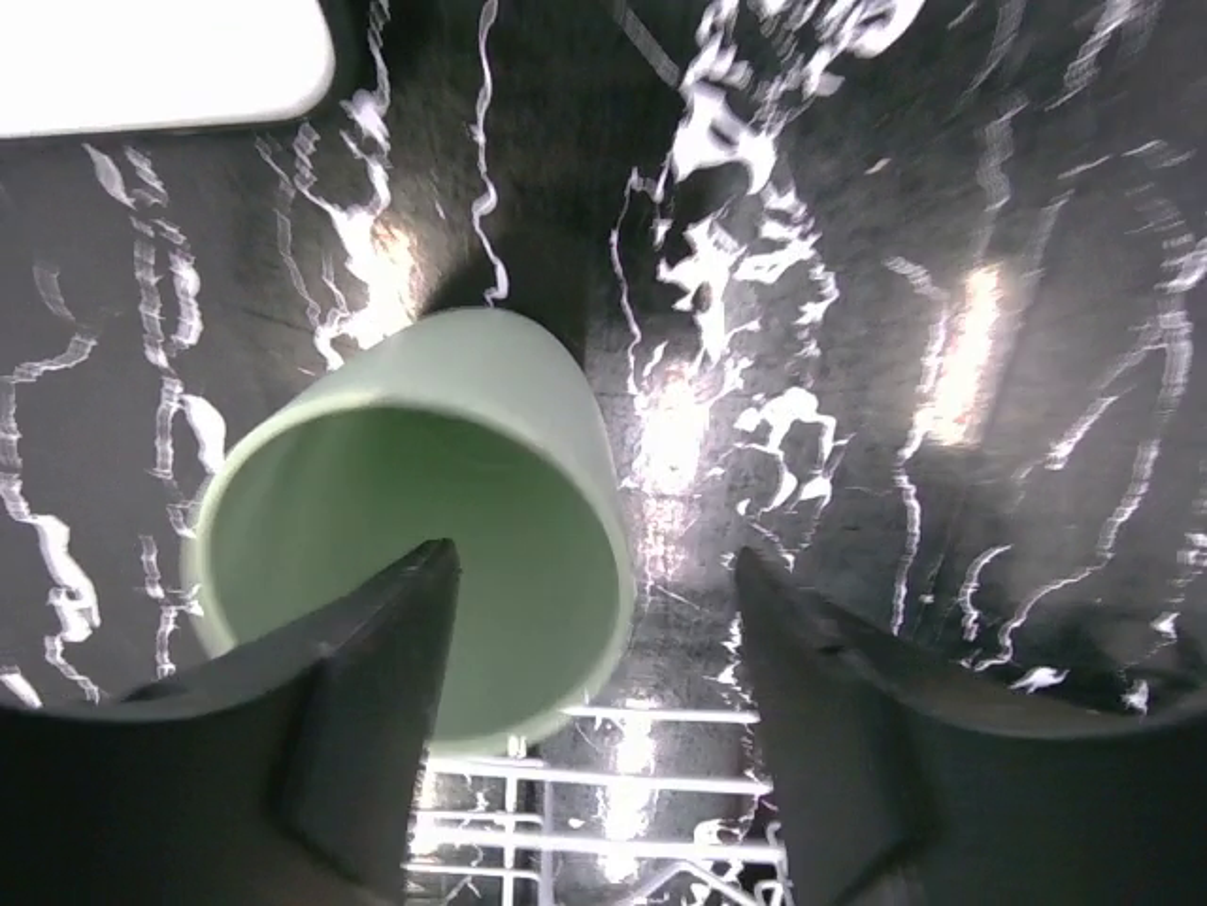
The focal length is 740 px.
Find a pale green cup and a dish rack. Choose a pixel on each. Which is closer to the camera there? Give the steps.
Pale green cup: at (425, 425), depth: about 22.7 cm
Dish rack: at (517, 835), depth: about 30.5 cm
Compare the depths: 22.7 < 30.5
Closer: pale green cup
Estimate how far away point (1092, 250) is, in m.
0.21
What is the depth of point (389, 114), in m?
0.19
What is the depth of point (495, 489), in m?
0.22
